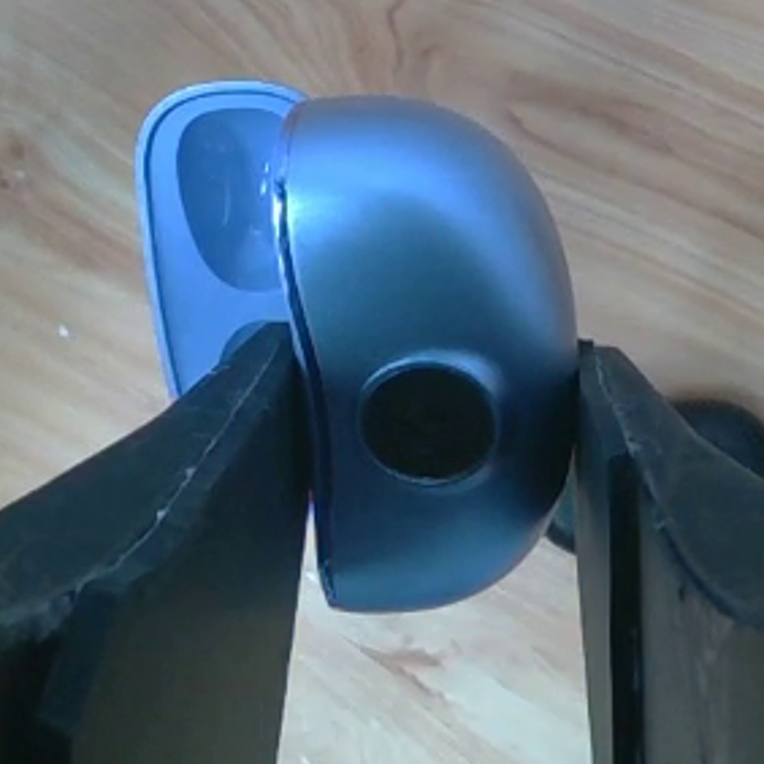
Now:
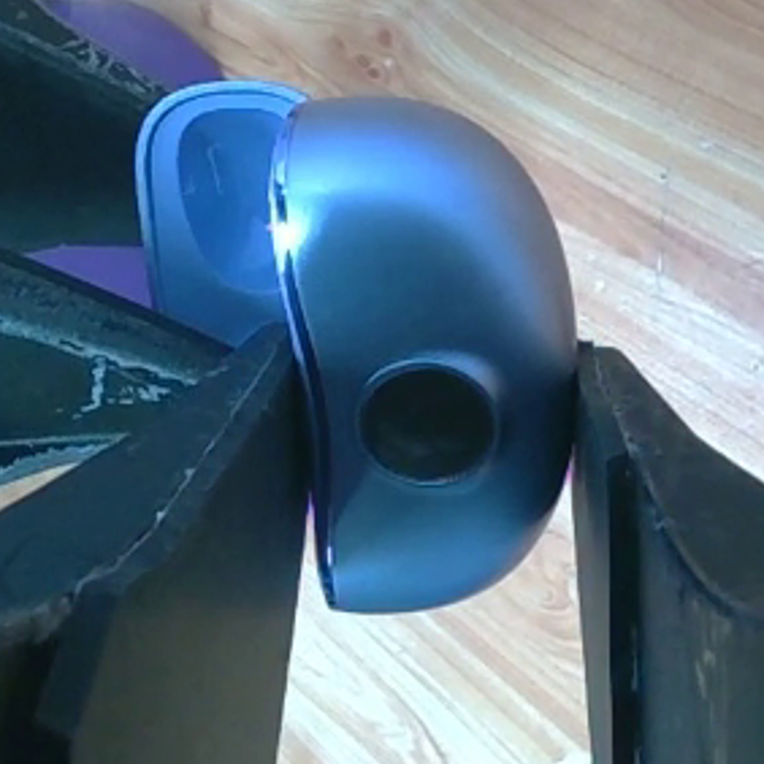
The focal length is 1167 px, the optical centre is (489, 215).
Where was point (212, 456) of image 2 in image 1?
on the gripper
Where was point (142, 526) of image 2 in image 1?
on the gripper
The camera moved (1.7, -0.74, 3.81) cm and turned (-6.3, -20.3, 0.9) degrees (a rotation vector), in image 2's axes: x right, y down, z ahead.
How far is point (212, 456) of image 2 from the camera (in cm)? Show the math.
In image 1: it moves with the camera, so can't triangulate
Depth by eye ≈ 10.0 cm
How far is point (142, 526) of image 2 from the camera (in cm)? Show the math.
In image 1: it moves with the camera, so can't triangulate
Depth by eye ≈ 8.4 cm
